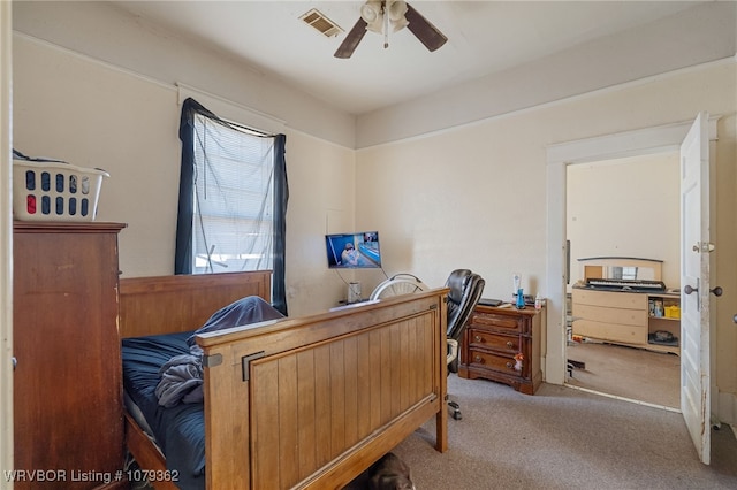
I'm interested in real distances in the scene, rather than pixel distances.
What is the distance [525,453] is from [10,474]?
224 cm

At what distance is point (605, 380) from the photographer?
301 centimetres

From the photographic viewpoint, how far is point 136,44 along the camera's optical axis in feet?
8.03

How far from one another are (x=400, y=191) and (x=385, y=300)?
2532 mm

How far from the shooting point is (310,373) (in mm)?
1272

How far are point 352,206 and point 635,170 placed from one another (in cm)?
380

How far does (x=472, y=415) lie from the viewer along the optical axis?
239 cm

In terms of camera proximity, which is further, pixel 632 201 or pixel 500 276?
pixel 632 201

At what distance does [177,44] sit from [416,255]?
9.68 feet

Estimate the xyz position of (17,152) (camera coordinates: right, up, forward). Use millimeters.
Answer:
(-1961, 518, 1859)

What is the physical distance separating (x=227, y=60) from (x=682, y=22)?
3.61m

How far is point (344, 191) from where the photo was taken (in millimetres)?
4215

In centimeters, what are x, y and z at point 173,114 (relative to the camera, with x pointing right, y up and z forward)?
(-155, 104, 264)

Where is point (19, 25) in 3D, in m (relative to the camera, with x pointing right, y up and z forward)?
(-2.09, 1.31, 1.99)

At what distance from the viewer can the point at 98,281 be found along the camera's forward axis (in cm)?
151

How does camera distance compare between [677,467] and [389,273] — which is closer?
[677,467]

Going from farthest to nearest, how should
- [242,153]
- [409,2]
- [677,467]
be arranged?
[242,153], [409,2], [677,467]

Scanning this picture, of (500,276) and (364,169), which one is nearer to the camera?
(500,276)

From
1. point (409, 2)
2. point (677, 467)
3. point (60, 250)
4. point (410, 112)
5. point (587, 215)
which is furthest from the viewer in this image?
point (587, 215)

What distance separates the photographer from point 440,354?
202 cm

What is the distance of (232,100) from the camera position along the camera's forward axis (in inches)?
119

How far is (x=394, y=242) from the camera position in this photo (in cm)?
400

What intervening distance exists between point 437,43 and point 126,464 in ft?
9.64
